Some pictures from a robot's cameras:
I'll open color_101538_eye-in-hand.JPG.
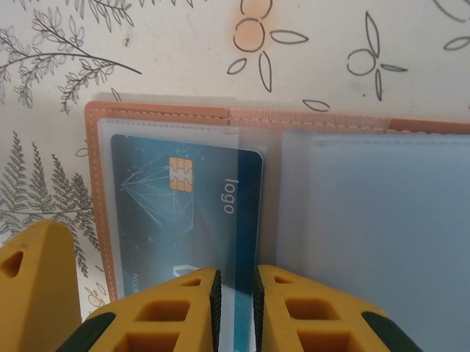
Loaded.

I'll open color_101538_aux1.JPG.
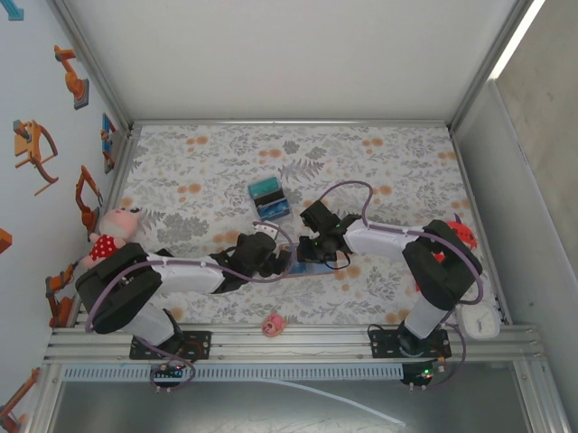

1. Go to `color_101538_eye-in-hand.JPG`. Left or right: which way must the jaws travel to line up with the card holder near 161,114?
Left.
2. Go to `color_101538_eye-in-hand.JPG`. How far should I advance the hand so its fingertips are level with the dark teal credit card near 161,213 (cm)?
About 1.7 cm.
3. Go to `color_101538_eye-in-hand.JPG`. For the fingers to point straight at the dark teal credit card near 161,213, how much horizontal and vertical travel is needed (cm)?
Left by 2.7 cm / up by 1.5 cm.
